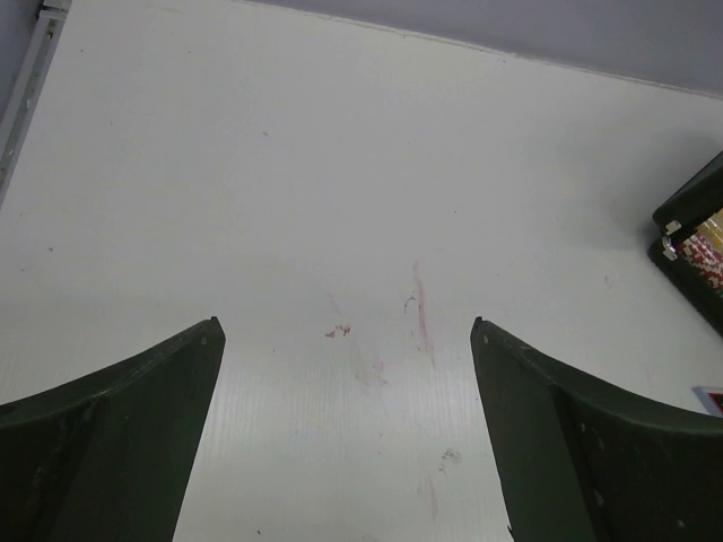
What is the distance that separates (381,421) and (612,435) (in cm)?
34.8

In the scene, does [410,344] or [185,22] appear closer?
[410,344]

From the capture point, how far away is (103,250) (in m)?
0.398

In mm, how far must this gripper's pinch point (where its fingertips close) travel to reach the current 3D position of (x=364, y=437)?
268

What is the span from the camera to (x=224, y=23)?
53.4 centimetres

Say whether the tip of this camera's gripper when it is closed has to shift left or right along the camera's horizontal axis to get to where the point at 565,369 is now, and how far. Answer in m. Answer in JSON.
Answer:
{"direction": "right", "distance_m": 0.052}

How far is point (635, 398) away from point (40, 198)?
1.586ft

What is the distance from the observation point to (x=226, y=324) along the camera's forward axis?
1.304ft

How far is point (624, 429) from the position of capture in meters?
0.063

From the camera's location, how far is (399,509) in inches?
14.61

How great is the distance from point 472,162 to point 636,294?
249 mm

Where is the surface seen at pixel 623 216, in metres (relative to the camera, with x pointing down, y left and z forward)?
(-0.077, -0.331, 0.562)

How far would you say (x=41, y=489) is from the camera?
0.067 meters

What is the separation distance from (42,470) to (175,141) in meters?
0.449

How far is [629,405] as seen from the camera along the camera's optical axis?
0.253 feet

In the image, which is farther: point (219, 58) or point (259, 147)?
point (219, 58)

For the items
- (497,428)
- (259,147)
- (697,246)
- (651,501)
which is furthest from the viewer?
(697,246)

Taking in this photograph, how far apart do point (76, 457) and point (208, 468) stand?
12.21 inches

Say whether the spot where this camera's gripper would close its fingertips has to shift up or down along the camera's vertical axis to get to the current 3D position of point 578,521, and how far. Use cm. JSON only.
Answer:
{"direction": "down", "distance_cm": 2.4}

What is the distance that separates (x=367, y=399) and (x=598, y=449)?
1.125 feet

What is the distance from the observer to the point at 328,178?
48.1 cm

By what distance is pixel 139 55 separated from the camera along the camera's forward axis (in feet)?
1.600

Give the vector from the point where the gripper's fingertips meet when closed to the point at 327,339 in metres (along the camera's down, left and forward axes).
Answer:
(0.040, 0.028, 0.264)

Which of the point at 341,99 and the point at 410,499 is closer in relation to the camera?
the point at 410,499

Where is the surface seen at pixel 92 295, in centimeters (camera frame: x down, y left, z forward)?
(1.6, 23.7, 38.1)

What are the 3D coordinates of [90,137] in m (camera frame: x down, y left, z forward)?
(-0.139, 0.273, 0.437)

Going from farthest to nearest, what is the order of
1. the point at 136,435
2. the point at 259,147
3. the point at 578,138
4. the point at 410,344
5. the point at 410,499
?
1. the point at 578,138
2. the point at 259,147
3. the point at 410,344
4. the point at 410,499
5. the point at 136,435
